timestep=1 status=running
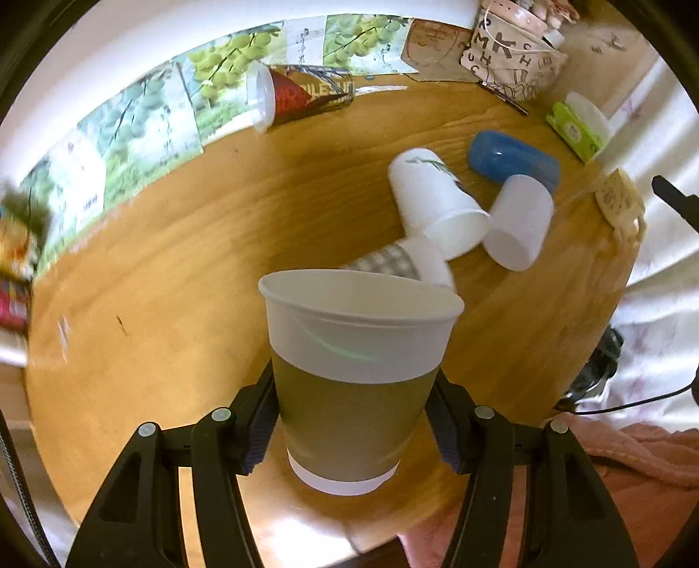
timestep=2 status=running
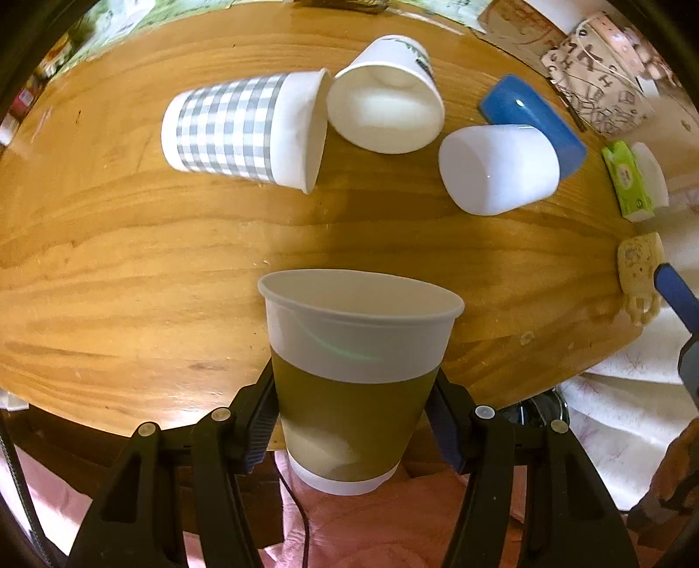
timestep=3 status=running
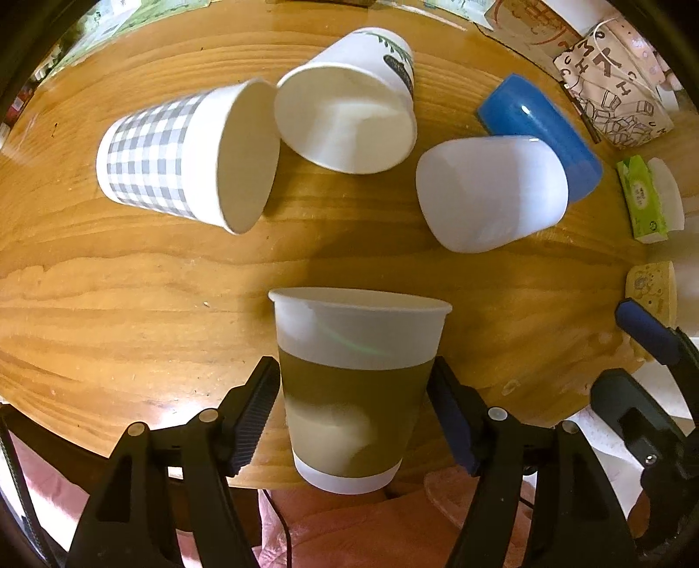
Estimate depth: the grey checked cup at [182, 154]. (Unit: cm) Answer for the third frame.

Maybe 7.1cm.

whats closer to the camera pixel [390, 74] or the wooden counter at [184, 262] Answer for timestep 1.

The wooden counter at [184, 262] is closest.

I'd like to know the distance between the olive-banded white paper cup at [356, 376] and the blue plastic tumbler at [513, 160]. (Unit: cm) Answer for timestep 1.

I get 28.1cm.

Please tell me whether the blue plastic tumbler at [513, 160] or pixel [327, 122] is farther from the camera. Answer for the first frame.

I think pixel [327, 122].

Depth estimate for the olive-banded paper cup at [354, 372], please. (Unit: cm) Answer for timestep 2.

Approximately 6.6cm.

